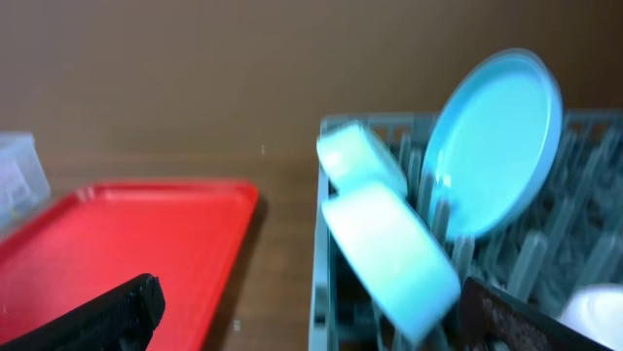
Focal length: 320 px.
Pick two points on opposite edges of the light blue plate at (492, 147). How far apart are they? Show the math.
True span ≈ 17.5 cm
Opposite edges: (450, 240), (534, 55)
Apparent span = √((534 - 450)² + (240 - 55)²) = 203 px
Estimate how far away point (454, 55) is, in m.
0.534
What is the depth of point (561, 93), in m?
0.550
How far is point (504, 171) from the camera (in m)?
0.294
